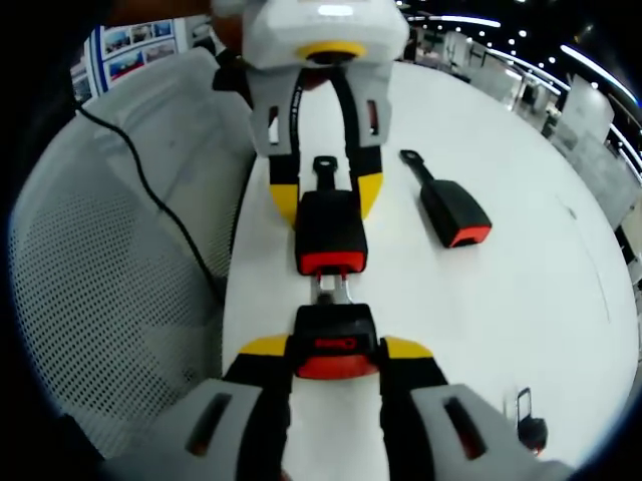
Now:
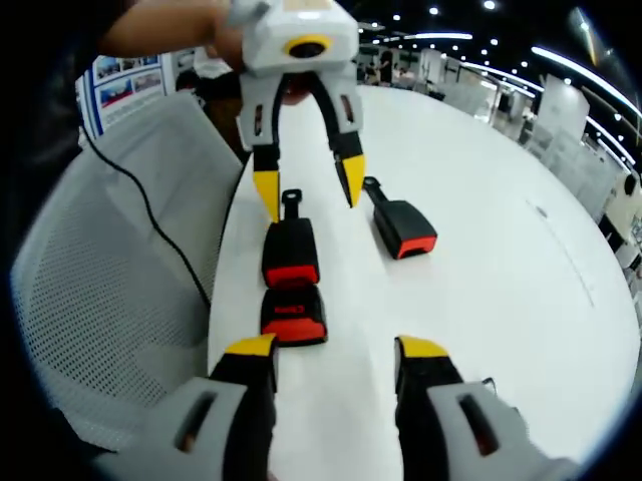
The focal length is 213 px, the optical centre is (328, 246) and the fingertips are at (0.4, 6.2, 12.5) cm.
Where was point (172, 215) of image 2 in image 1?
[182, 187]
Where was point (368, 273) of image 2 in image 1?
[417, 261]
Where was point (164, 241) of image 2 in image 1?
[169, 217]
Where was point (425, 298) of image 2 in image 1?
[475, 294]
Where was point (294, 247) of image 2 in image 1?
[334, 228]
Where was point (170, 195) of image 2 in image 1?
[179, 164]
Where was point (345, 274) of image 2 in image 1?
[391, 260]
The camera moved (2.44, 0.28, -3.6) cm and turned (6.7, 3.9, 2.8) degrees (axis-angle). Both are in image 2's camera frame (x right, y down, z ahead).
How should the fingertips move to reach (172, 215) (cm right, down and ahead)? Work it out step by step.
Same point in image 1: (182, 187)
Lens distortion: too large to triangulate
Depth by eye ≈ 18.9 cm
Right of the camera ≈ -17.4 cm
Down from the camera ≈ -3.4 cm
From the fingertips = (right, down, depth) - fingertips = (-17.4, -3.4, 18.9) - (0.4, 6.2, 12.5) = (-17.8, -9.6, 6.4) cm
Between the fingers? no
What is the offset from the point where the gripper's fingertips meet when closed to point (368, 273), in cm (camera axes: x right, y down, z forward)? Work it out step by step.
Same point in image 1: (417, 261)
Lens distortion: too large to triangulate
Depth by eye ≈ 20.5 cm
Right of the camera ≈ 4.0 cm
Down from the camera ≈ 2.6 cm
From the fingertips = (right, down, depth) - fingertips = (4.0, 2.6, 20.5) - (0.4, 6.2, 12.5) = (3.6, -3.6, 8.0) cm
Between the fingers? no
